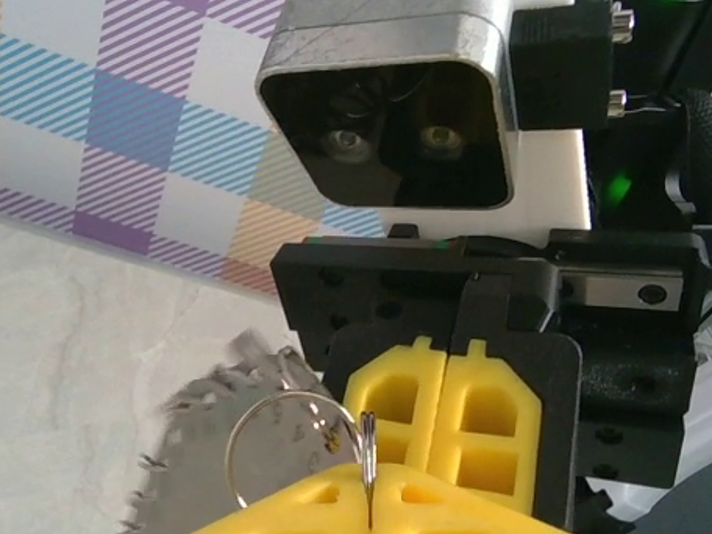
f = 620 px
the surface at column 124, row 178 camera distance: 67 centimetres.
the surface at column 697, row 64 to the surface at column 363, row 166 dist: 14 centimetres.
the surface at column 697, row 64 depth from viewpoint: 19 centimetres.
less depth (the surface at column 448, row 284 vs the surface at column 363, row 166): The surface at column 363, row 166.
